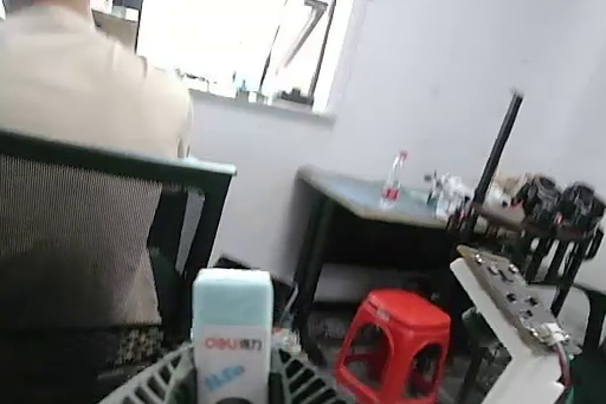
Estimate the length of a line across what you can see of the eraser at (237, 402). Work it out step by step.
Real span ~ 1.6 cm
Edges: (197, 402), (268, 402)
Apparent span = 268 - 197 = 71 px
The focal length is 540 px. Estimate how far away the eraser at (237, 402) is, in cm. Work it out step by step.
Depth = focal length * real span / apparent span = 540 * 1.6 / 71 = 12.2 cm
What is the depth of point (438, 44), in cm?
264.4
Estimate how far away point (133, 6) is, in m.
2.148
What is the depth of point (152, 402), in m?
0.108
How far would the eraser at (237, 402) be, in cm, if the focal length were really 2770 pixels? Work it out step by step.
Depth = focal length * real span / apparent span = 2770 * 1.6 / 71 = 62.4 cm
